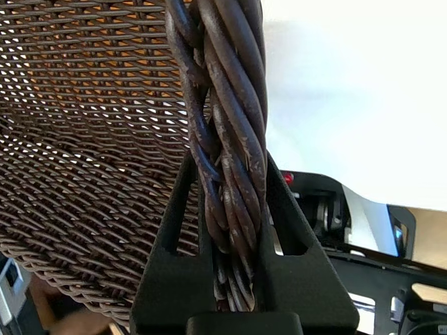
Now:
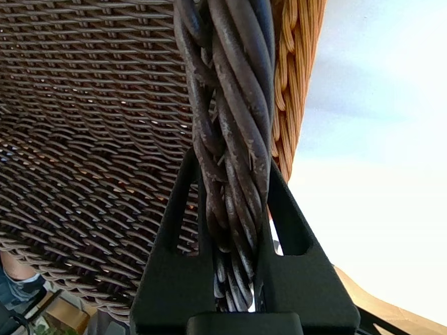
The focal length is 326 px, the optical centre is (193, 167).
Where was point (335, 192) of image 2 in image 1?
[329, 133]
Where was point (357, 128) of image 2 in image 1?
[328, 67]
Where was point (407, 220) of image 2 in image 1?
[400, 141]
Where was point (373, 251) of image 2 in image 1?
[382, 186]
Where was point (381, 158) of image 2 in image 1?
[356, 88]
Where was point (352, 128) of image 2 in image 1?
[325, 69]
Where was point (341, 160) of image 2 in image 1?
[325, 101]
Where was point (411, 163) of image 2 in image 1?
[381, 83]
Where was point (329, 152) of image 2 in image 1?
[314, 97]
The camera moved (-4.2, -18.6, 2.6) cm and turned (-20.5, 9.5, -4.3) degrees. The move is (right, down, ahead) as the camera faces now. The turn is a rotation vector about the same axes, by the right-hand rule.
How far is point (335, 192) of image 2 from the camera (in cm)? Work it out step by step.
Match in image 1: (329, 133)
Lens distortion: small
Corrected for the turn = (329, 133) rotated by (20.5, -9.5, 4.3) degrees = (286, 20)
Parallax in y = 20 - 192 = -172 px
Pixels from centre = 20 - 167 = -147 px
Depth = (focal length * move down - pixels from centre * move ahead) / parallax = (326 * (-18.6) - (-147) * 2.6) / (-172) = (-6063.6 - (-382.2)) / (-172) = -5681.4 / (-172) = 33.0 cm
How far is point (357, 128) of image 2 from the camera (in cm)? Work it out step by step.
Match in image 1: (328, 67)
Lens distortion: small
Corrected for the turn = (328, 67) rotated by (20.5, -9.5, 4.3) degrees = (299, -61)
Parallax in y = -61 - 128 = -189 px
Pixels from centre = -61 - 167 = -228 px
Depth = (focal length * move down - pixels from centre * move ahead) / parallax = (326 * (-18.6) - (-228) * 2.6) / (-189) = (-6063.6 - (-592.8)) / (-189) = -5470.8 / (-189) = 28.9 cm
